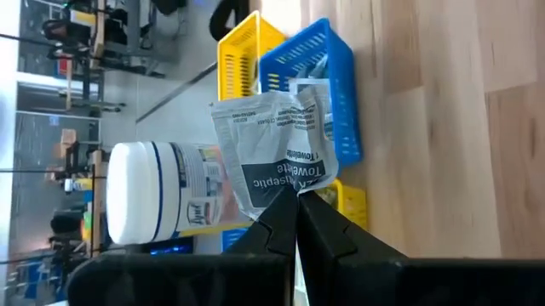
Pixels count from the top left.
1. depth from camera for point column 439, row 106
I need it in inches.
9.2in
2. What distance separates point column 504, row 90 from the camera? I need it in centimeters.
19.9cm
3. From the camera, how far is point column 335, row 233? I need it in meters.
0.068m
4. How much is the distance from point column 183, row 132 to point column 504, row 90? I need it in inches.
118.4in
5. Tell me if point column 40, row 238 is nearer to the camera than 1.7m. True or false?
false
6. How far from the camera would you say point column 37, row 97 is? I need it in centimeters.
337.6cm
